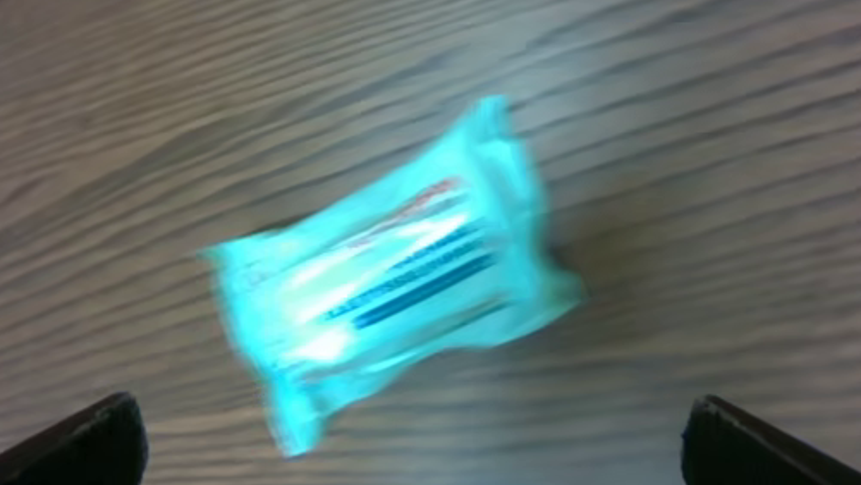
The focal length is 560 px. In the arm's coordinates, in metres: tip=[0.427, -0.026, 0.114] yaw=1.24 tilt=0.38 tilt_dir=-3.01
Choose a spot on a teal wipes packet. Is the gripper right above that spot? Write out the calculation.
Teal wipes packet: pixel (406, 276)
Going straight down, the gripper lands at: (458, 304)
Error right in the picture ≈ -0.016 m
Error up in the picture ≈ 0.009 m
Picture right, in the arm's axes = (cos(yaw), sin(yaw)) = (cos(1.24), sin(1.24)) = (0.325, 0.946)
Picture up, in the arm's axes = (-sin(yaw), cos(yaw)) = (-0.946, 0.325)
Move = error right × picture right + error up × picture up = -0.016 × (0.325, 0.946) + 0.009 × (-0.946, 0.325) = (-0.014, -0.012) m
New position = tip + move = (0.427, -0.026) + (-0.014, -0.012) = (0.413, -0.038) m
Length of the move = √((-0.014)² + (-0.012)²) = 0.018 m
Lined up (within 0.02 m)? 0.018 < 0.02, so yes
